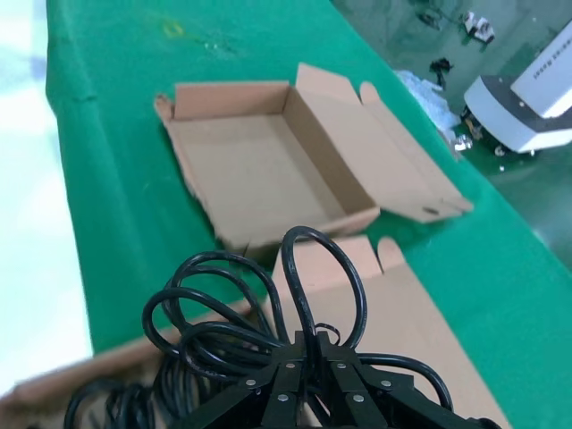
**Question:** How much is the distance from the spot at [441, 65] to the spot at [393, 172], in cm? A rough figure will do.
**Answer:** 263 cm.

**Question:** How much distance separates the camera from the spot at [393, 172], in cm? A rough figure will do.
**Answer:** 54 cm.

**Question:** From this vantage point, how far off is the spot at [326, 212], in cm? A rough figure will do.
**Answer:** 47 cm.

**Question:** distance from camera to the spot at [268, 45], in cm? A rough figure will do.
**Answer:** 67 cm.

